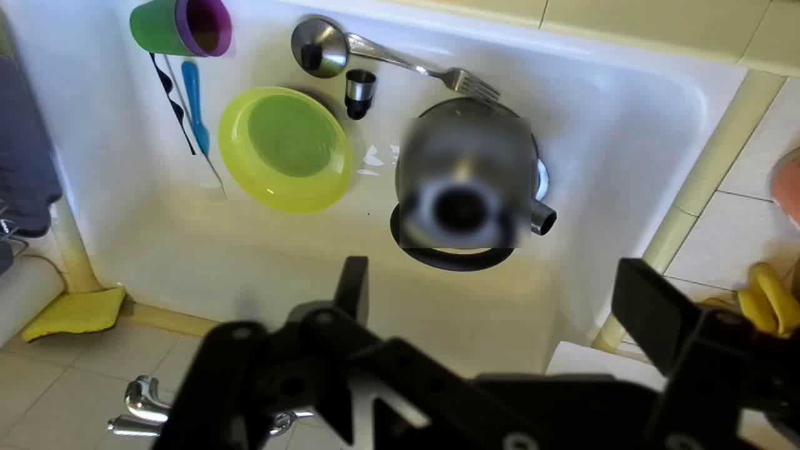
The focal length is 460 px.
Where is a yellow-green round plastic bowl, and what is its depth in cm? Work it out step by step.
Location: (241, 156)
Endpoints: (225, 108), (346, 191)
Size in the image = sqrt((346 - 225)**2 + (191 - 108)**2) = 147 px
Real size ~ 18.8 cm
Distance = focal length * real size / size in the image = 460 * 18.8 / 147 = 58.8 cm
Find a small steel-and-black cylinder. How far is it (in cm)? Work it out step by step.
Location: (360, 90)
Endpoints: (358, 119), (362, 69)
Size in the image = sqrt((362 - 358)**2 + (119 - 69)**2) = 50 px
Real size ~ 6.3 cm
Distance = focal length * real size / size in the image = 460 * 6.3 / 50 = 58.0 cm
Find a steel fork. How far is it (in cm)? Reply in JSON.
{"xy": [400, 59], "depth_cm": 55.4}
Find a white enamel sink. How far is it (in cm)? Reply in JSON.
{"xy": [625, 144], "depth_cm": 51.8}
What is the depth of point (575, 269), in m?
0.64
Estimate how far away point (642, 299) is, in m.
0.14
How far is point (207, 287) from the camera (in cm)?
70.9
